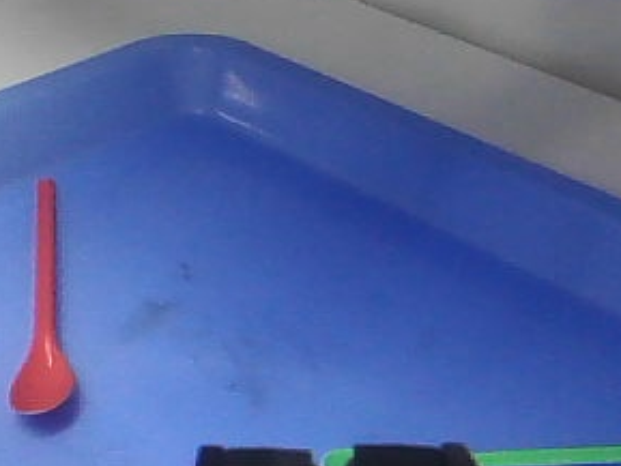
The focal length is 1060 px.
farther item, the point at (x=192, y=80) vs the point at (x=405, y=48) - the point at (x=405, y=48)
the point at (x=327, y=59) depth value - 538 mm
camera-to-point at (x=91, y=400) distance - 317 mm
